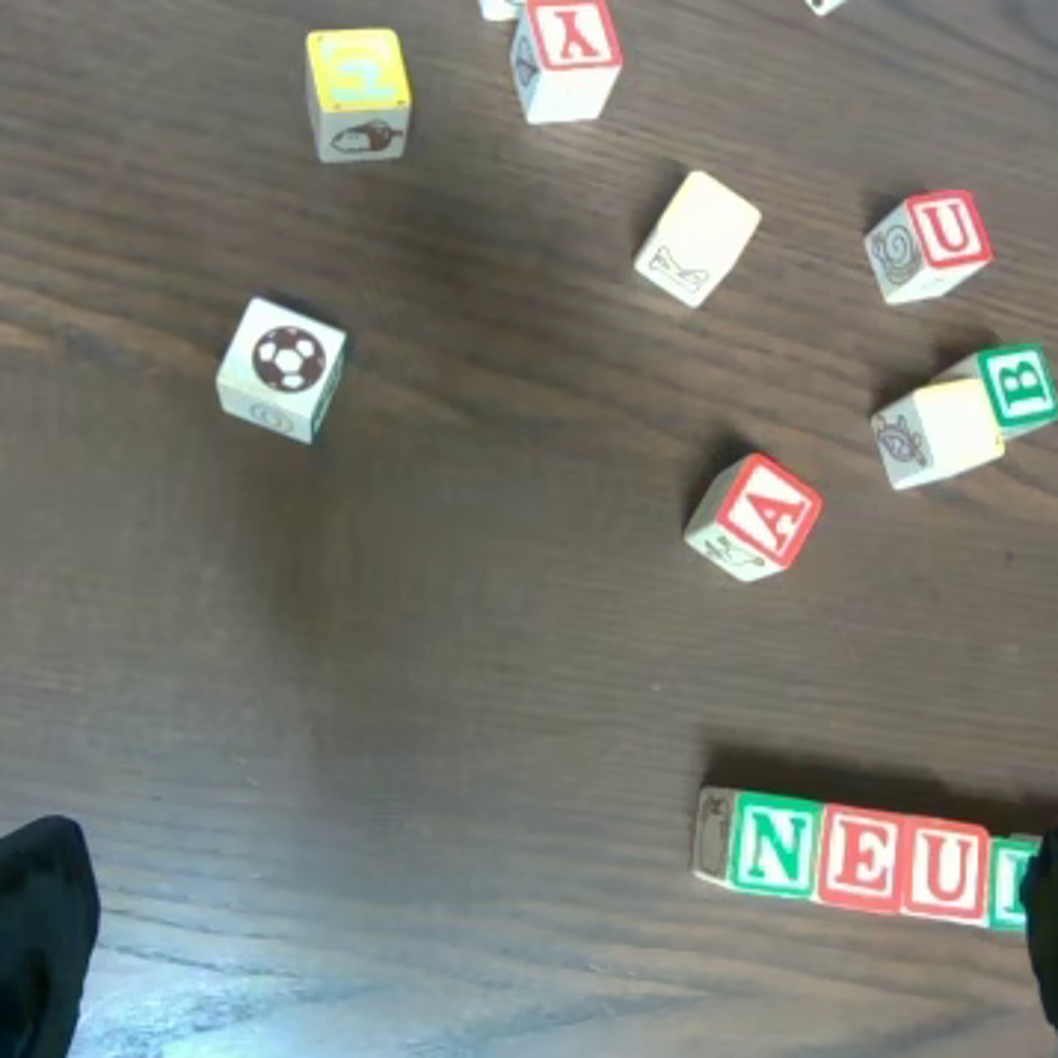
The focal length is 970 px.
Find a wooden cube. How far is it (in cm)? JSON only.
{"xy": [932, 247], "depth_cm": 35.6}
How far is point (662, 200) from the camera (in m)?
0.369
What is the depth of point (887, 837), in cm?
30.6
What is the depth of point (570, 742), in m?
0.318
